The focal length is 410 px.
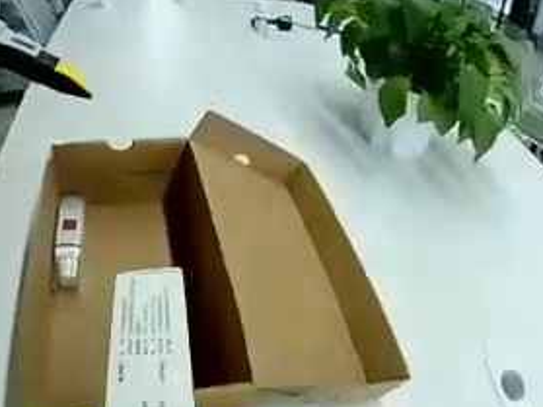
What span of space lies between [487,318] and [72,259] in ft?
1.603

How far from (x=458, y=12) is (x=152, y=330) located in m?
0.615

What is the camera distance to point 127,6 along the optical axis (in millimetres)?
1264

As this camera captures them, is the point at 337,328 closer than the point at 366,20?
Yes

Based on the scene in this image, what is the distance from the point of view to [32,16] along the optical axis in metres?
0.922

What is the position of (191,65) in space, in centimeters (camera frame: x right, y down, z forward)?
(-16.3, -30.8, 86.4)

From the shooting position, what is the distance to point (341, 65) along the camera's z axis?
104.4 centimetres

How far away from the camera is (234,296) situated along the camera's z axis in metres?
0.290

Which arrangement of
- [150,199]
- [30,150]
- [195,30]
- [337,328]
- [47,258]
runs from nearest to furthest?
[47,258] → [337,328] → [150,199] → [30,150] → [195,30]

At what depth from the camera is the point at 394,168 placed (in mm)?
671

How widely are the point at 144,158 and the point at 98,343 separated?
210 millimetres

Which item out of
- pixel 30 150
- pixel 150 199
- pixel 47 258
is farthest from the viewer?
pixel 30 150

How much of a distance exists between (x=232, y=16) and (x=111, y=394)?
1369 mm

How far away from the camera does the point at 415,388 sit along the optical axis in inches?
14.26

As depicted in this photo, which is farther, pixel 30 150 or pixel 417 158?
pixel 417 158

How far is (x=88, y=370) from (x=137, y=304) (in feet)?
0.708

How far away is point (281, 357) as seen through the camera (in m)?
0.279

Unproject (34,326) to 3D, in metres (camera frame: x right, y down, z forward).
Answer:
(-0.176, 0.093, 0.261)

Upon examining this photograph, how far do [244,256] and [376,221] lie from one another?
0.270 metres

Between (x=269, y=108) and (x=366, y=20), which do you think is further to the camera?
(x=269, y=108)

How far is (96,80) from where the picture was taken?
0.736 meters

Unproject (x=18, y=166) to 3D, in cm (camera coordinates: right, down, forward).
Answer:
(-34.5, -5.8, 48.9)

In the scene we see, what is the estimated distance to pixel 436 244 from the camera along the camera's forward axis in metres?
0.540
